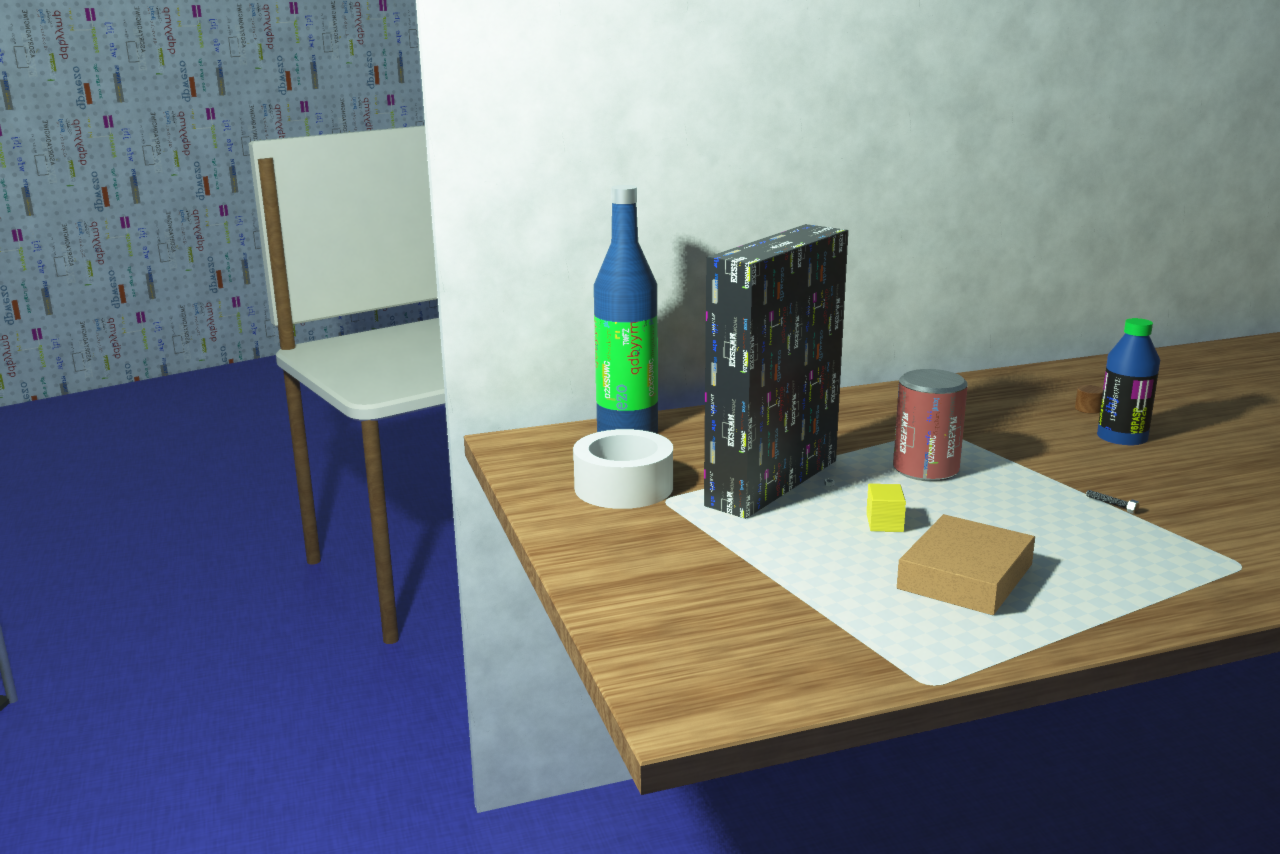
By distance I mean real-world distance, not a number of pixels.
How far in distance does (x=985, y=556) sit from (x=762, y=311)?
0.316 metres

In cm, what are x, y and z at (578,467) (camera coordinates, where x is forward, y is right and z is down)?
(129.4, -6.6, 4.4)

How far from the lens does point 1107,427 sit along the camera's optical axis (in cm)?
143.9

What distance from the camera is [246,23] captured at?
135.33 inches

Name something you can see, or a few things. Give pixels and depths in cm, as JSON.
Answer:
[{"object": "cylinder", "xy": [1089, 399], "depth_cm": 152.5}, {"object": "bolt", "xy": [1129, 505], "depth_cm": 125.3}]

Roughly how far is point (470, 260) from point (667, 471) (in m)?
0.379

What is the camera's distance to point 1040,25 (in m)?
1.591

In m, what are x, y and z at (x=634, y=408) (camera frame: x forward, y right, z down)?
(1.443, -0.007, -0.022)

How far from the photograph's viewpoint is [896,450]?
135.3cm

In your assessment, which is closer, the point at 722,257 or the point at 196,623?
the point at 722,257

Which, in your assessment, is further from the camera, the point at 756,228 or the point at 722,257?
the point at 756,228

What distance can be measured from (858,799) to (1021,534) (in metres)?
0.759

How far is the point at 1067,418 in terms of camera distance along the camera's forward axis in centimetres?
151.6

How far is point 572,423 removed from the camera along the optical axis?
4.974ft

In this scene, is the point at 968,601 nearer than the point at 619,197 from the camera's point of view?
Yes

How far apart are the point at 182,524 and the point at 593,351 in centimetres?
148.0

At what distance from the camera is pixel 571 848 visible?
166.6cm

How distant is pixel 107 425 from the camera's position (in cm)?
321.3
